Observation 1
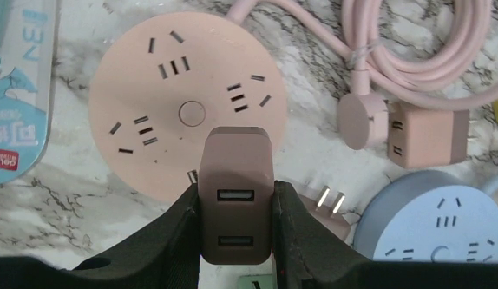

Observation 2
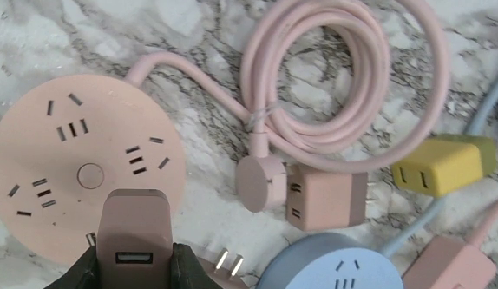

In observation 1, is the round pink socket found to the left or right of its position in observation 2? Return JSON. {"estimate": "right"}
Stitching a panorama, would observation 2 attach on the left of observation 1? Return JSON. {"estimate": "no"}
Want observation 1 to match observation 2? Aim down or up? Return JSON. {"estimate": "up"}
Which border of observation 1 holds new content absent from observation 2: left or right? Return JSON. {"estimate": "left"}
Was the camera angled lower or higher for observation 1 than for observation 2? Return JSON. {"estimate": "lower"}
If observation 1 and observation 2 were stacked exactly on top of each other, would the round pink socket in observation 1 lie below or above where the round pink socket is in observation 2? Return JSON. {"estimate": "above"}
